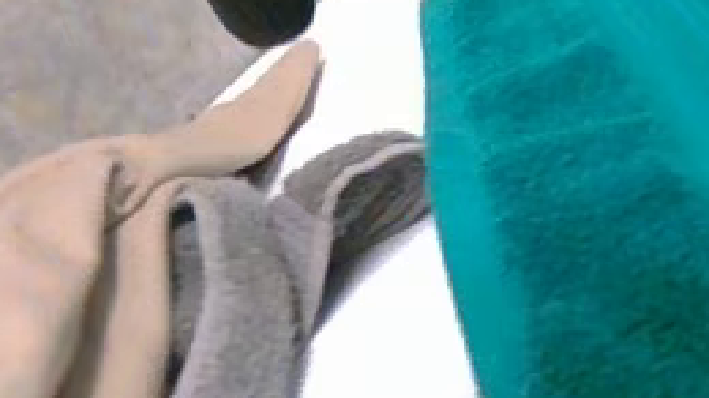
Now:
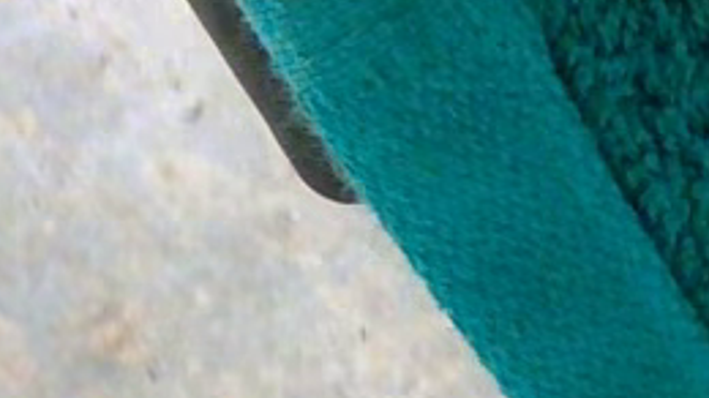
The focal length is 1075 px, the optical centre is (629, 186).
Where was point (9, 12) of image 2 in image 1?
out of view
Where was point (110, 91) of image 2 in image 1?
out of view
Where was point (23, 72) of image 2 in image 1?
out of view
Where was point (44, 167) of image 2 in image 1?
out of view
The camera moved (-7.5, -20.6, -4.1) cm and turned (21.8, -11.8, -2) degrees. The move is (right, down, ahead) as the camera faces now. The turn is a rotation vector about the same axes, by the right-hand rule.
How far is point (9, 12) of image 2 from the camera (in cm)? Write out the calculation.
Match in image 1: out of view, so can't triangulate
Estimated depth ≈ 61.3 cm
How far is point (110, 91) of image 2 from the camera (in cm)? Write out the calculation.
Match in image 1: out of view, so can't triangulate
Estimated depth ≈ 62.9 cm
